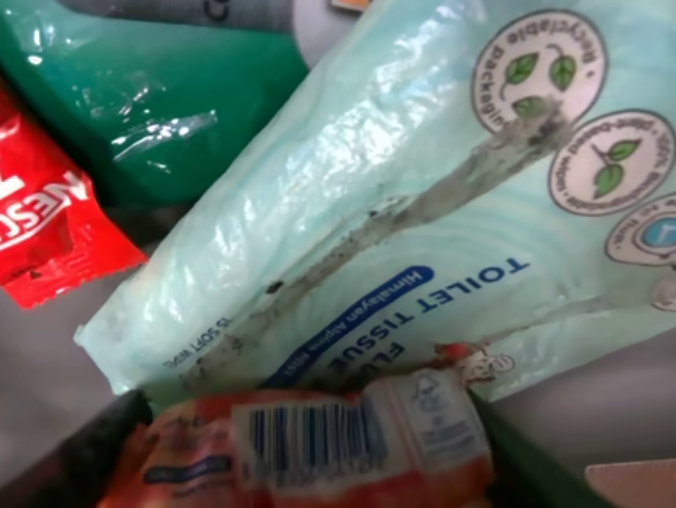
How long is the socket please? I can't tell, because I don't see any socket.
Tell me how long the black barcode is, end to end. About 2.0 cm.
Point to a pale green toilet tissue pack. column 416, row 203
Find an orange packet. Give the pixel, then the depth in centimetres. column 269, row 465, 6.9 cm
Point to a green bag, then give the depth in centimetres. column 154, row 101, 7.9 cm
